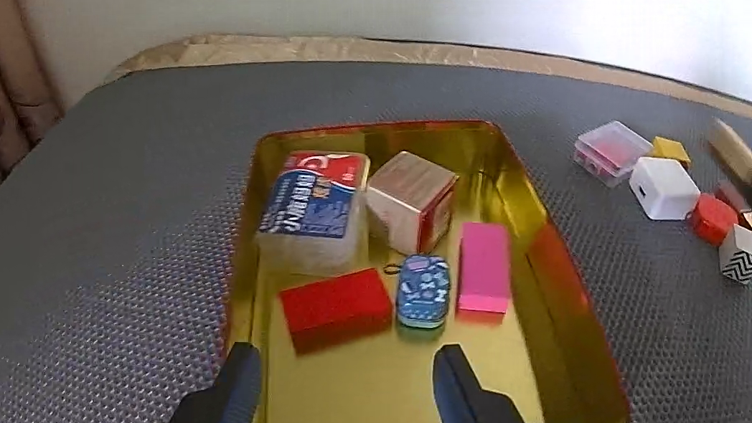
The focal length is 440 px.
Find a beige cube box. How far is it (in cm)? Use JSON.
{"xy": [410, 199], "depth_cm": 24.7}
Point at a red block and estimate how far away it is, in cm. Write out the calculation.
Position in the image: (334, 309)
Edge pixels: (286, 322), (388, 296)
Apparent size = sqrt((388 - 286)**2 + (322 - 296)**2) = 105 px
True size ~ 5.7 cm
Distance from the camera = focal length * true size / apparent size = 440 * 5.7 / 105 = 23.9 cm
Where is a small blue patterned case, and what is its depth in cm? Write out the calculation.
Position in the image: (423, 291)
Edge pixels: (420, 330), (426, 255)
Apparent size = sqrt((426 - 420)**2 + (330 - 255)**2) = 75 px
True size ~ 4.2 cm
Distance from the camera = focal length * true size / apparent size = 440 * 4.2 / 75 = 24.6 cm
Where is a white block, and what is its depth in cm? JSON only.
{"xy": [662, 186], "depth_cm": 27.6}
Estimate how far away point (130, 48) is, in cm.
59.9
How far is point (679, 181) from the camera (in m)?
0.277
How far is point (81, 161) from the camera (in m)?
0.384
